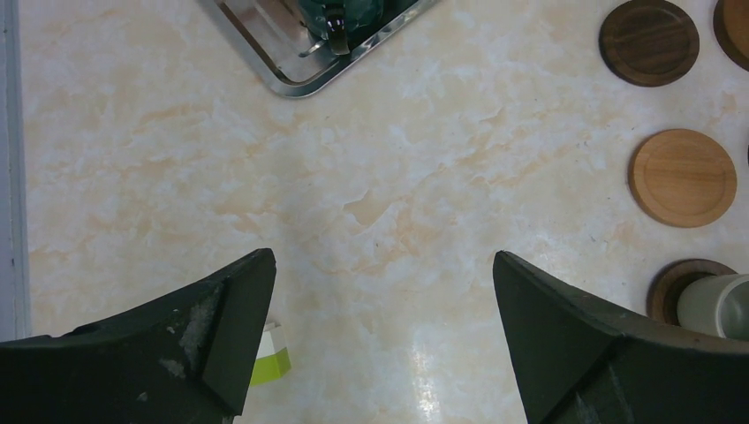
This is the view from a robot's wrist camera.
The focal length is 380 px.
the dark brown coaster at pixel (648, 40) horizontal offset from tool tip ... right by 25.5 centimeters
